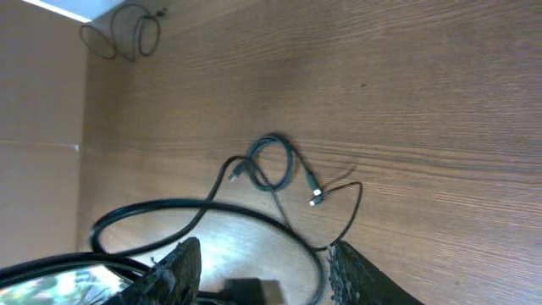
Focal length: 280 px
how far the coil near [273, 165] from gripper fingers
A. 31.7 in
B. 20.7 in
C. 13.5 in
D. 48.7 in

C.

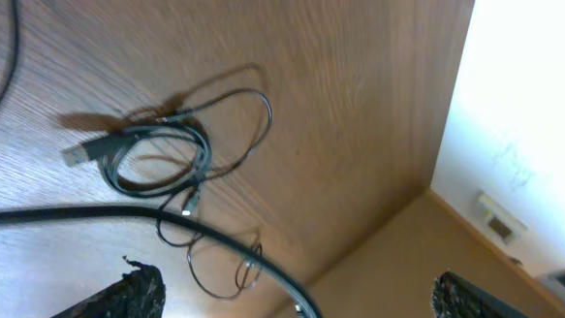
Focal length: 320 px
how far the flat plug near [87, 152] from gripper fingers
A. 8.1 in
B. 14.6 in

A.

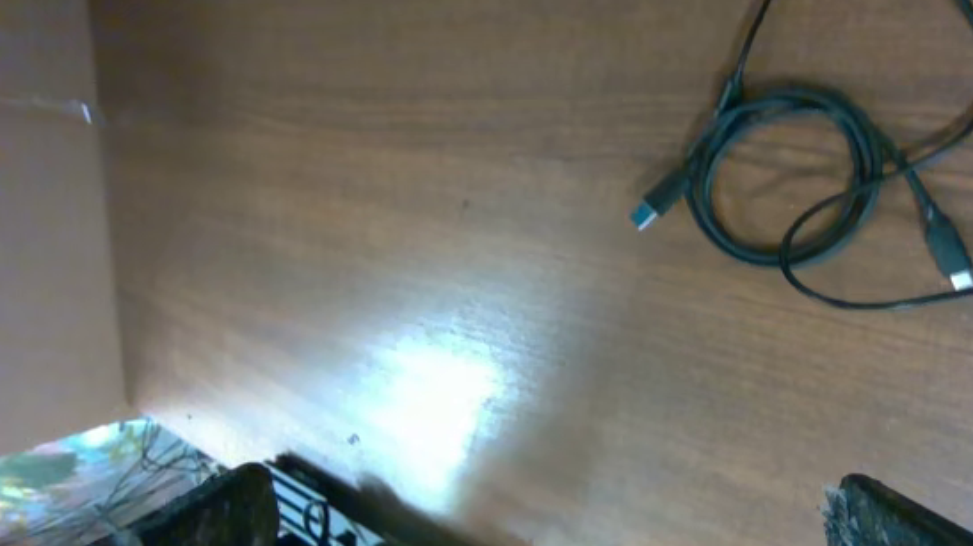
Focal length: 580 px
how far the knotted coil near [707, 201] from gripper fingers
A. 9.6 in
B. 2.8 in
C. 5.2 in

A.

